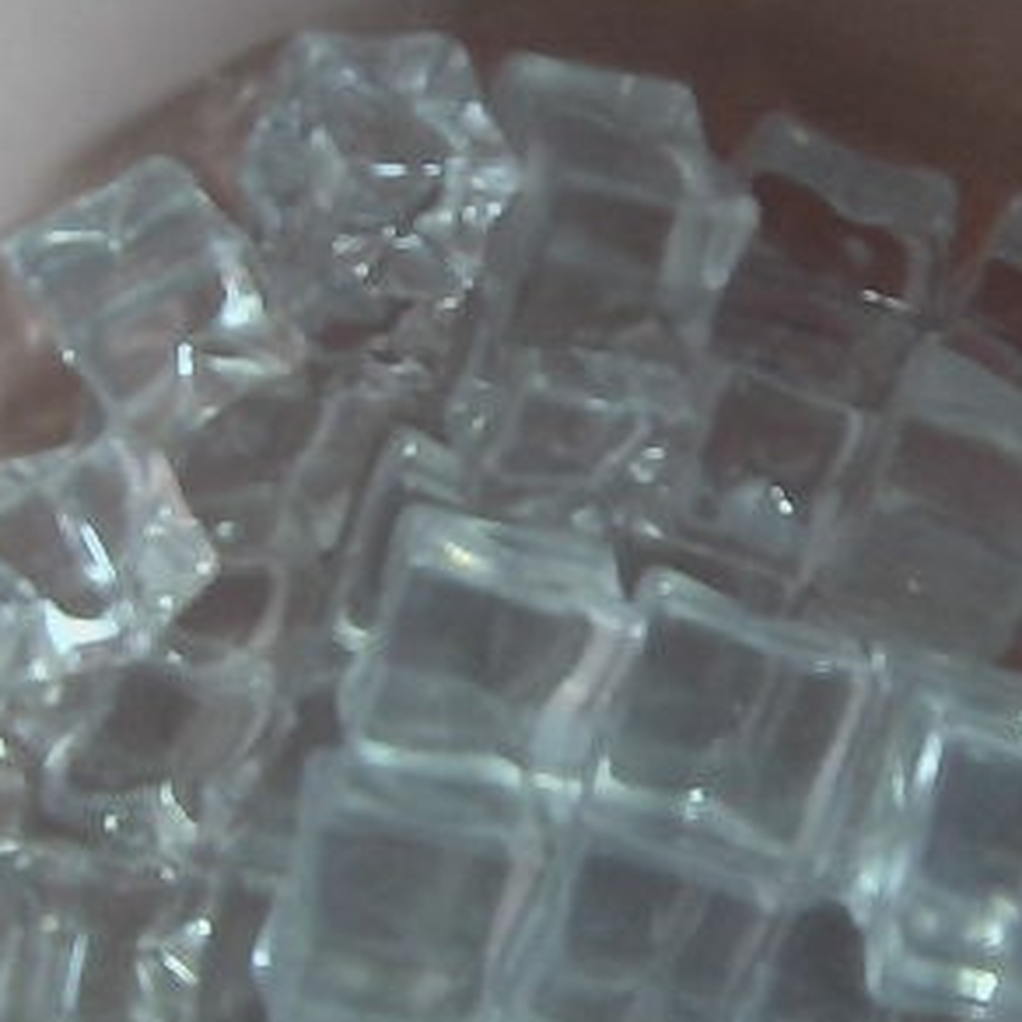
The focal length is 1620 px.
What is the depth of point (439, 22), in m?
0.147
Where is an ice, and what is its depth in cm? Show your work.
Pixel: (141, 281)
Edge pixels: (91, 194), (213, 411)
Apparent size = √((213 − 91)² + (411 − 194)²) = 249 px
Actual size ≈ 2.3 cm
Distance = focal length × actual size / apparent size = 1620 × 2.3 / 249 = 15.0 cm
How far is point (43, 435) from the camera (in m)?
0.157
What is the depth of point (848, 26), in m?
0.148
